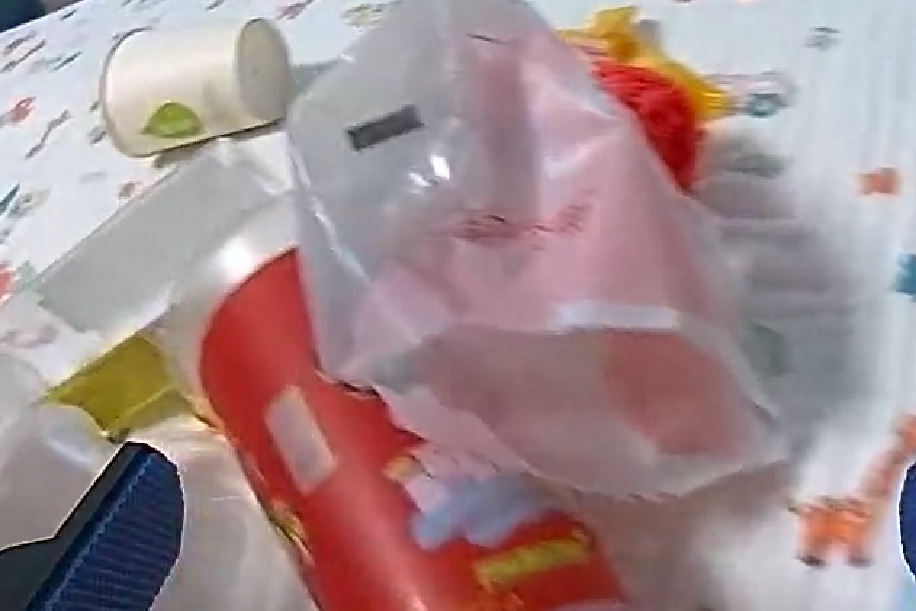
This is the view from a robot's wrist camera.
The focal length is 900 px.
If a robot asked for the item further right, in the camera's view, chose wrongly, which did it take, the paper cup seen at (x=214, y=79) or the red can seen at (x=463, y=597)?
Answer:
The paper cup.
If the red can seen at (x=463, y=597) were pushed toward the right edge of the photo, would it get horizontally farther from the paper cup seen at (x=214, y=79)?
Answer:
Yes.
A gripper starting at the camera moves straight at a fixed speed. Which of the red can seen at (x=463, y=597) or the paper cup seen at (x=214, y=79) takes more time to reach?
Answer:
The paper cup.
If paint floods the photo upward from the bottom, does the red can seen at (x=463, y=597) stay clear of it longer than the paper cup seen at (x=214, y=79)?
Answer:
No.
